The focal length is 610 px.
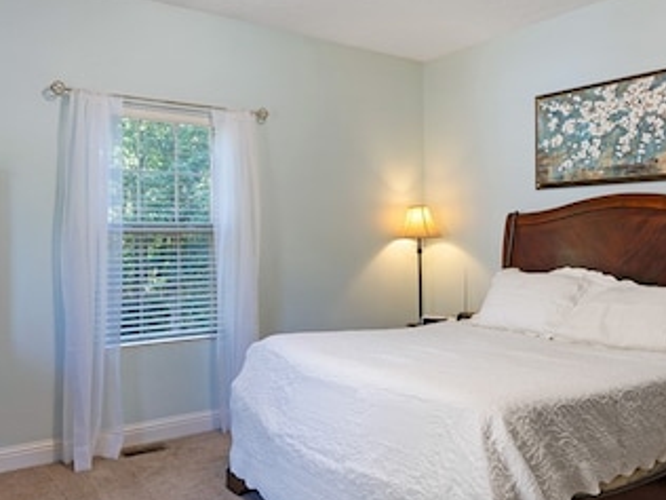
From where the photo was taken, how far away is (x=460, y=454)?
5.62 ft

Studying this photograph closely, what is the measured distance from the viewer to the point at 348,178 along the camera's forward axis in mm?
4413

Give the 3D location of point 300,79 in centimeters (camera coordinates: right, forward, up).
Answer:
(-23, 416, 115)

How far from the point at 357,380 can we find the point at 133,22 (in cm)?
253

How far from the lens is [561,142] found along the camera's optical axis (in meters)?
3.92

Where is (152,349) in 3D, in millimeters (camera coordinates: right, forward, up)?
(-1076, 3561, -590)

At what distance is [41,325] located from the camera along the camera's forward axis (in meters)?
3.19

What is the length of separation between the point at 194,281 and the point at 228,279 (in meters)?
0.21

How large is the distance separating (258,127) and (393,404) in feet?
8.04

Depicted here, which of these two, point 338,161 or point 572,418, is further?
point 338,161

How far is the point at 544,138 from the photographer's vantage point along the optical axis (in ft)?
13.2

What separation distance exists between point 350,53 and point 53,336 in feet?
9.06

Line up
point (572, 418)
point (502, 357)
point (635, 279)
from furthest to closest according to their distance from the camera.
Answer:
point (635, 279) → point (502, 357) → point (572, 418)

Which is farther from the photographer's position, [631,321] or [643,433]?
[631,321]

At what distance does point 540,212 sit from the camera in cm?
401

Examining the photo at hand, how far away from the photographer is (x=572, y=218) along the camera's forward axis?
3.79 metres

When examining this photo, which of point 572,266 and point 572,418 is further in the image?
point 572,266

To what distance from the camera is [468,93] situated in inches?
178

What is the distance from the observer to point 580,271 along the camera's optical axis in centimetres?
355

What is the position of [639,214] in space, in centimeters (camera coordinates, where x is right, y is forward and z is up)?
(169, 349, 20)

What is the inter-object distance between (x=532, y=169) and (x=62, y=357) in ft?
10.2

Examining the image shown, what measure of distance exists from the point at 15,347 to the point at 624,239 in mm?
3374

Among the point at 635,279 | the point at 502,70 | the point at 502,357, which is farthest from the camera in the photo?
the point at 502,70
